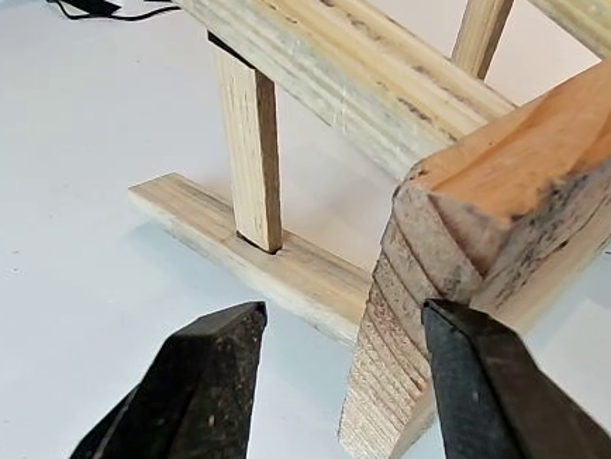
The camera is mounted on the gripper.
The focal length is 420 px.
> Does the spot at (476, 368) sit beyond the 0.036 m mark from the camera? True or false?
true
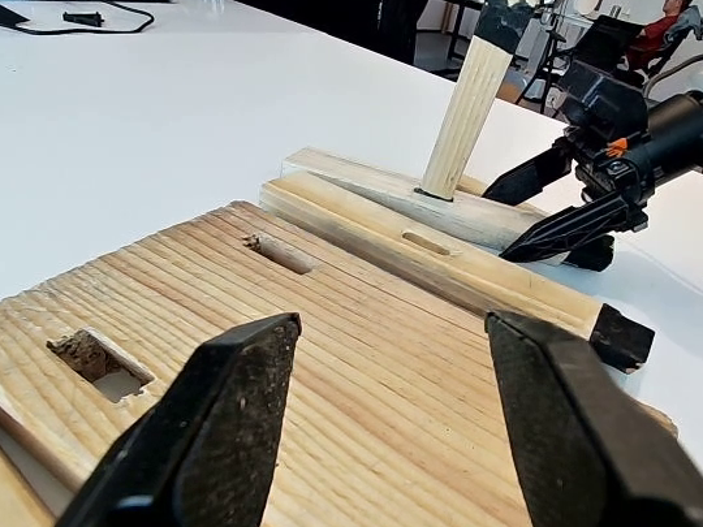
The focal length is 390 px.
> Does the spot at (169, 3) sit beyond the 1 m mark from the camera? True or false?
false
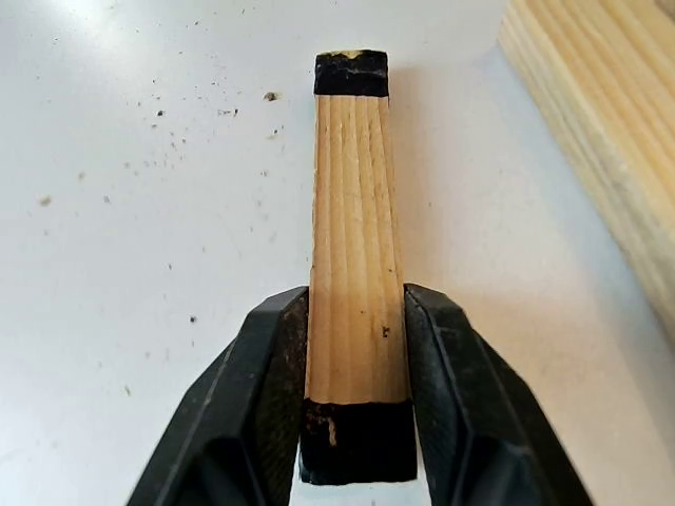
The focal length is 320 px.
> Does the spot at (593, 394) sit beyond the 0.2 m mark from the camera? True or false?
false
